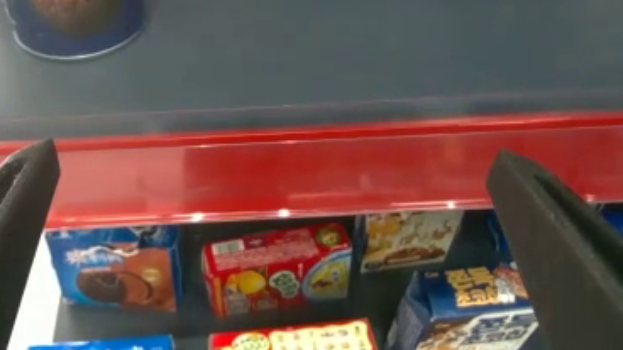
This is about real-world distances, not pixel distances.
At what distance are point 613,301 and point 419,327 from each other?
1.307 feet

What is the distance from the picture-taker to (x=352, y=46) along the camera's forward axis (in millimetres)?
262

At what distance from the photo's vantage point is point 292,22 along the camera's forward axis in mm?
271

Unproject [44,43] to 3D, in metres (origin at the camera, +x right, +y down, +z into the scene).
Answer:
(-0.119, -0.059, 0.234)

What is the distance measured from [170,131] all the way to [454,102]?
0.388 feet

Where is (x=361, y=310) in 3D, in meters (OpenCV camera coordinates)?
(0.052, 0.146, 0.606)

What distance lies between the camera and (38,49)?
237 mm

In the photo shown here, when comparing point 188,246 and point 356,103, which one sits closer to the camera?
point 356,103

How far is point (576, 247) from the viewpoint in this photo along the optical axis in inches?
4.05

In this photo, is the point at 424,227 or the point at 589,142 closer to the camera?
the point at 589,142

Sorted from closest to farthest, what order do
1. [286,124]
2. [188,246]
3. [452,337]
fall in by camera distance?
1. [286,124]
2. [452,337]
3. [188,246]

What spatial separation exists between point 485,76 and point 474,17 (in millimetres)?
46

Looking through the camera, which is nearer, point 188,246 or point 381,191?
point 381,191

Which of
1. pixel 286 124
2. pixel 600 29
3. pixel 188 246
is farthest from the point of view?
pixel 188 246

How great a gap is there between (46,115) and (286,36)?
0.115 metres

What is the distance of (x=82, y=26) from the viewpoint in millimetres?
232

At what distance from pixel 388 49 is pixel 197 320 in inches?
16.11

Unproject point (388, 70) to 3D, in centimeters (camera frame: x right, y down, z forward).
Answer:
(3.3, -4.6, 25.3)

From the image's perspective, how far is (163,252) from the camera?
20.94 inches

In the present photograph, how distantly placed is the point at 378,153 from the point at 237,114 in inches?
2.35

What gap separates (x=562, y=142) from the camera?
0.812ft

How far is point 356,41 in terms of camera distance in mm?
266

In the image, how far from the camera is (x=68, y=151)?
210 mm
